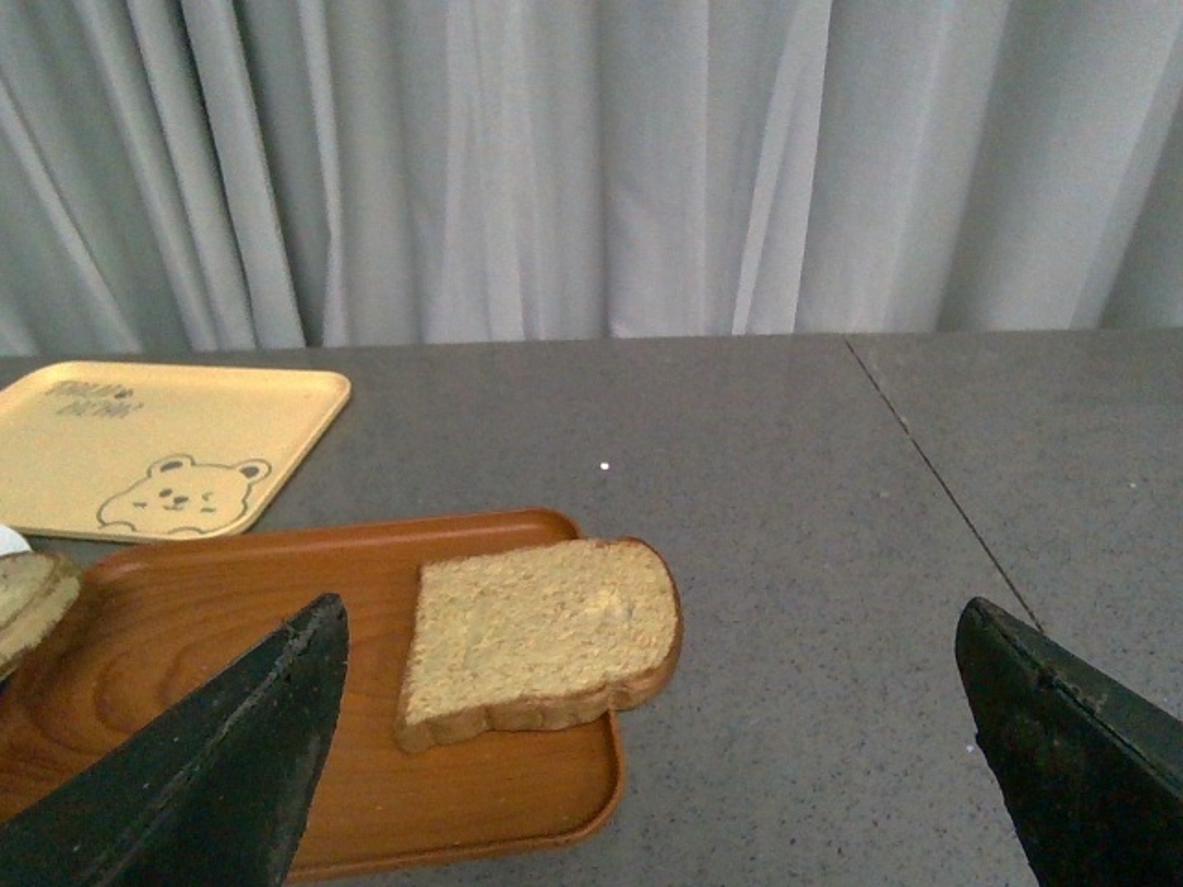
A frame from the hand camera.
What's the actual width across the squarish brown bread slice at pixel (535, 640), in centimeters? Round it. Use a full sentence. The width across the squarish brown bread slice at pixel (535, 640) works out to 14 centimeters.
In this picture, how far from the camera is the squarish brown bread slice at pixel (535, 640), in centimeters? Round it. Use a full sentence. The estimated depth of the squarish brown bread slice at pixel (535, 640) from the camera is 37 centimeters.
